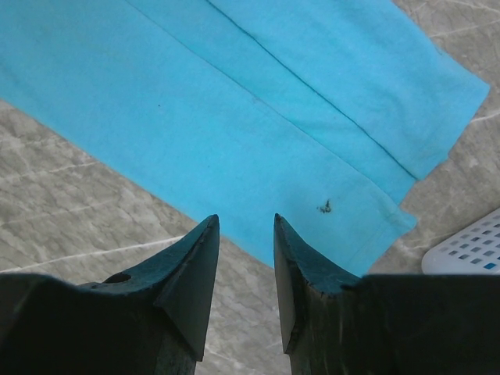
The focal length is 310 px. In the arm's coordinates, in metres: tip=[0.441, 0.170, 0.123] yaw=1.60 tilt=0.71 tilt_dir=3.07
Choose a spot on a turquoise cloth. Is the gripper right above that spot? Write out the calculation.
Turquoise cloth: pixel (205, 107)
Where the gripper would land: (239, 186)
Offset right in the image ≈ -0.026 m
Offset up in the image ≈ 0.063 m
Image right, in the arm's axes = (cos(yaw), sin(yaw)) = (cos(1.60), sin(1.60)) = (-0.029, 1.000)
Image up, in the arm's axes = (-sin(yaw), cos(yaw)) = (-1.000, -0.029)
Move = offset right × image right + offset up × image up = -0.026 × (-0.029, 1.000) + 0.063 × (-1.000, -0.029) = (-0.062, -0.028) m
New position = tip + move = (0.441, 0.170) + (-0.062, -0.028) = (0.379, 0.142) m
Length of the move = √((-0.062)² + (-0.028)²) = 0.068 m
Lined up (within 0.02 m)? 0.068 ≥ 0.02, so no
